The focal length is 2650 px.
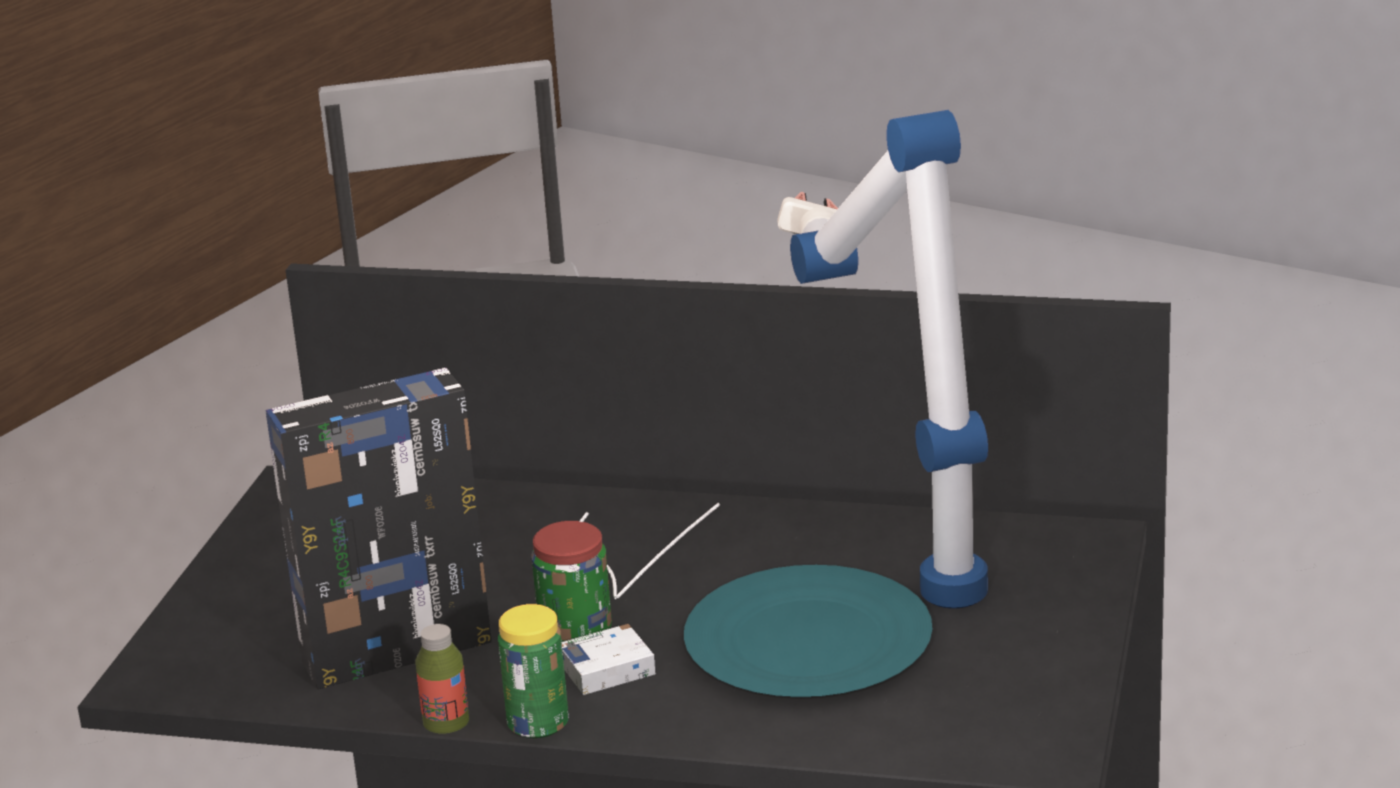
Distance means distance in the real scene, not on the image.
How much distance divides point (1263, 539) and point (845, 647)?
2.19m

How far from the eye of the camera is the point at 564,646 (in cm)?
278.7

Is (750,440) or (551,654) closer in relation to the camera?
(551,654)

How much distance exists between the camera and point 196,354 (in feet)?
18.95

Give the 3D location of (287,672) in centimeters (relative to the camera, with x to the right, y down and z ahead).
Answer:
(-43.9, 29.6, 282.0)

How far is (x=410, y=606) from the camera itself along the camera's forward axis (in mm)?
2791

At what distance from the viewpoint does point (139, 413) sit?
5.53 m

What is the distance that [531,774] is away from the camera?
11.719ft

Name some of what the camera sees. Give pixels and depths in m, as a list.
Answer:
- jar (532, 671): 2.639 m

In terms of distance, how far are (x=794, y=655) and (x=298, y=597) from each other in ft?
1.71

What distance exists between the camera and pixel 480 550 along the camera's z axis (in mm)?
2798

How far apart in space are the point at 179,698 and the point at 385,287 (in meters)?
0.69

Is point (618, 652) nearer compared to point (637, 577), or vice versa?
point (618, 652)

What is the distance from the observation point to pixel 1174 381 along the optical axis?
5.39 metres

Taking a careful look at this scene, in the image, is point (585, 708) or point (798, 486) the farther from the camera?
point (798, 486)

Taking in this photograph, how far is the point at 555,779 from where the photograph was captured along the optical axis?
11.701 ft

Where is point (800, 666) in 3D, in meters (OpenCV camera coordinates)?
(0.105, 0.284, 2.765)

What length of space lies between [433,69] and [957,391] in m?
3.83
